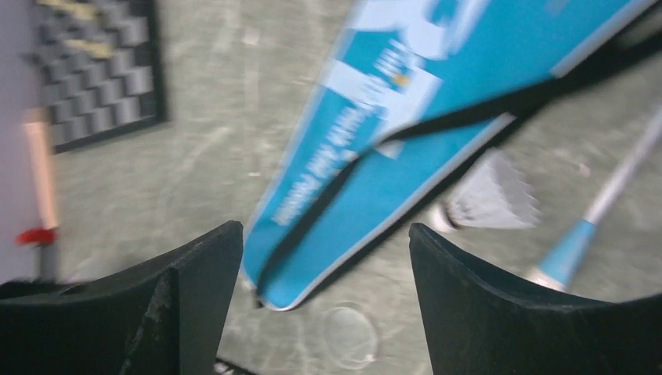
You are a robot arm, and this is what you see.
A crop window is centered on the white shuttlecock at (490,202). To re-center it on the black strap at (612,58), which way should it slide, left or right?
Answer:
right
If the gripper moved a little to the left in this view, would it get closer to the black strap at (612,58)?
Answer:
no
